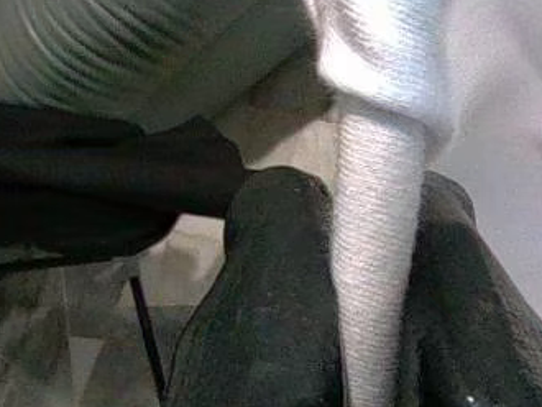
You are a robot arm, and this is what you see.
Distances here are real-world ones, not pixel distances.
### So how far is the spot at column 112, row 74 from the spot at column 509, row 329?
Approx. 30.6 inches

### Of the spot at column 112, row 74 and the spot at column 509, row 329, which is a longer way from the camera?
The spot at column 112, row 74

### Can you measure the spot at column 380, row 276 to the spot at column 119, row 84?
Approx. 30.9 inches

### Which is closer to where the photo was taken from, the spot at column 89, row 23 or the spot at column 273, row 148?
The spot at column 89, row 23

### I'm wondering how far the spot at column 89, row 23 is from the spot at column 273, row 148.
Approx. 16.0 inches

### What is the depth value of the spot at column 119, row 84?
Approx. 31.8 inches

### Next: the spot at column 380, row 276 or the spot at column 281, row 104, which is closer to the camera?
The spot at column 380, row 276

